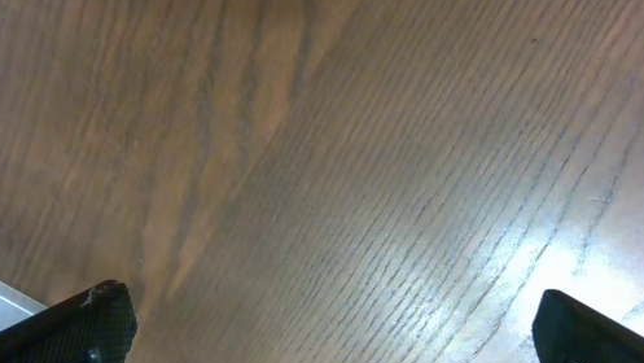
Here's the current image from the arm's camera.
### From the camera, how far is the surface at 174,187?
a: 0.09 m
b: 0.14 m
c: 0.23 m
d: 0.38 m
c

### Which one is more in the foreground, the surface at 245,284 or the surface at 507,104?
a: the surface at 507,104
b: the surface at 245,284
a

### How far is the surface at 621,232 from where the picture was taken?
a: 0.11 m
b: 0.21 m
b

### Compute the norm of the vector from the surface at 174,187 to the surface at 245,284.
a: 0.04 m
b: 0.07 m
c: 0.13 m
b

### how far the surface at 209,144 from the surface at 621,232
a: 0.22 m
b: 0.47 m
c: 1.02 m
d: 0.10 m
a

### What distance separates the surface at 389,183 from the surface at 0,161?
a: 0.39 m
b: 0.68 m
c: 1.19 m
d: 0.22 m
d

